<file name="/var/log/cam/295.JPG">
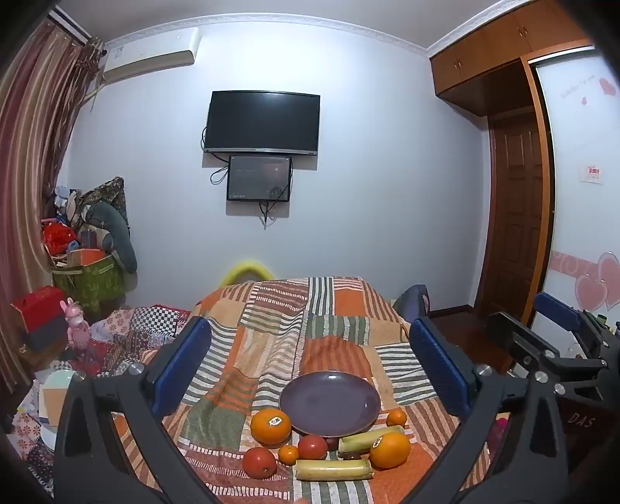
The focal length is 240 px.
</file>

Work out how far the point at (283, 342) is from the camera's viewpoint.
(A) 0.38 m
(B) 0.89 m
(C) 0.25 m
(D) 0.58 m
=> D
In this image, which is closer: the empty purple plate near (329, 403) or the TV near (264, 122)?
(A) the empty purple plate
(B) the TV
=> A
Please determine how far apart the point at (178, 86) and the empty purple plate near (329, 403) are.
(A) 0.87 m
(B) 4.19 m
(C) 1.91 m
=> C
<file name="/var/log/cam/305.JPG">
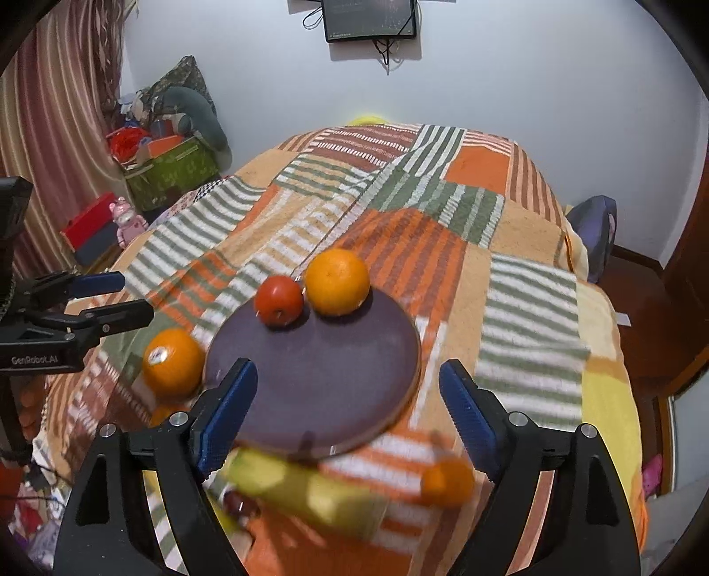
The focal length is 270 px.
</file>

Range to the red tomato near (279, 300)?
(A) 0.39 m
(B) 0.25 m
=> B
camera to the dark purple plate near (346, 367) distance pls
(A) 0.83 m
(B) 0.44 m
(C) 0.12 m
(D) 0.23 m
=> D
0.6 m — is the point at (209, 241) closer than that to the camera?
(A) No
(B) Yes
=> B
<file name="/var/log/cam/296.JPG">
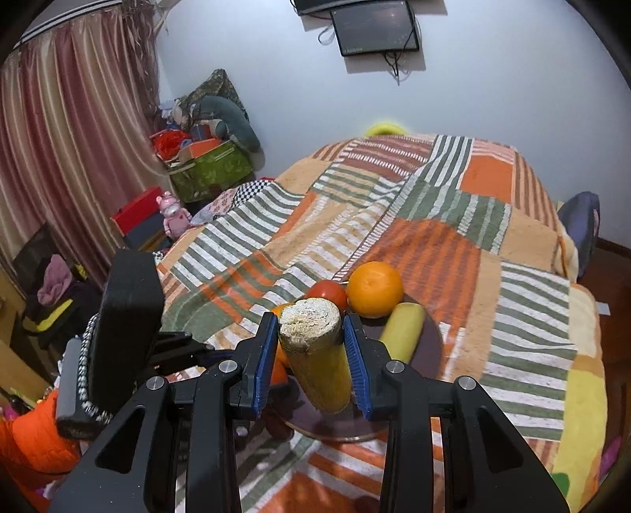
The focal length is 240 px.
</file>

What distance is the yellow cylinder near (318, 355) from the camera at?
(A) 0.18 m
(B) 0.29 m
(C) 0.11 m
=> C
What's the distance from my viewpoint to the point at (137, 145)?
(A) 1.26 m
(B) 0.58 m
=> A
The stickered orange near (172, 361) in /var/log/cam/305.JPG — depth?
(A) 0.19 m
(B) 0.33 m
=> A
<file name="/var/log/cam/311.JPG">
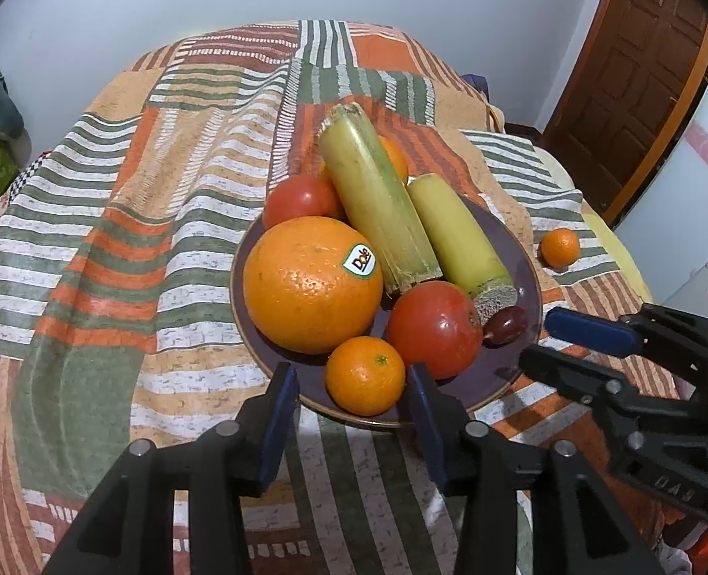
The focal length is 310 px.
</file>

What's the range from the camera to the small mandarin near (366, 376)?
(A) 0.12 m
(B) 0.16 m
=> A
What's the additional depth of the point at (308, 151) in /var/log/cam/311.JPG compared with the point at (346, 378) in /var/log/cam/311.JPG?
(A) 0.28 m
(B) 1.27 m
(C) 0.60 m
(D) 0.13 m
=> D
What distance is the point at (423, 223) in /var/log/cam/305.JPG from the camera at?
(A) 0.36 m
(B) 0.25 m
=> A
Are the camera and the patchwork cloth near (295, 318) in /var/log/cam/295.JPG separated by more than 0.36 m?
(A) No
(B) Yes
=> B
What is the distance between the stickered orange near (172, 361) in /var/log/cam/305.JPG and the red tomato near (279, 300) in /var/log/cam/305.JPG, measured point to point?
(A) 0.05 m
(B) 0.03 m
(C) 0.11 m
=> C
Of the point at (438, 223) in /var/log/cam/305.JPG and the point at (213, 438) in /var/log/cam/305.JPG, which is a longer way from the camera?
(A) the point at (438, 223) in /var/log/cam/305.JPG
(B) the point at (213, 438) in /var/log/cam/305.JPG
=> A
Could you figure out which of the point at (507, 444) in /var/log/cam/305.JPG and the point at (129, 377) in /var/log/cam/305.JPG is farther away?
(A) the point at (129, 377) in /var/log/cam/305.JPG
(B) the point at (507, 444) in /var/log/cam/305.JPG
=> A
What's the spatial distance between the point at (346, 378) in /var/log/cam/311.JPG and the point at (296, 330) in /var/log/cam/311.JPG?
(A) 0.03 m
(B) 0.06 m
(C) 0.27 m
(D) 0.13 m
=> A
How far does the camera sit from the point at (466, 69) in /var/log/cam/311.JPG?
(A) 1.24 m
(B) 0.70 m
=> A
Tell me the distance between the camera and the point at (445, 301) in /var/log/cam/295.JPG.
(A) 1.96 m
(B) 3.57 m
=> A
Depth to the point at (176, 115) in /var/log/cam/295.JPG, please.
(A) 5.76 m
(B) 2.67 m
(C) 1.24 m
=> C
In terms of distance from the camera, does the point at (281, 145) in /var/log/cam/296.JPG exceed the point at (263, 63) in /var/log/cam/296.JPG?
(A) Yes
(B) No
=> A
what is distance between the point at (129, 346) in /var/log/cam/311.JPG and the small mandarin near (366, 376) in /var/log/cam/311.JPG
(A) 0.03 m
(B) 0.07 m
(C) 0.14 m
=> C
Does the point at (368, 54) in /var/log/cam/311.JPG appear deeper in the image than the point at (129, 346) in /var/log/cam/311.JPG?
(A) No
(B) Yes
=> B
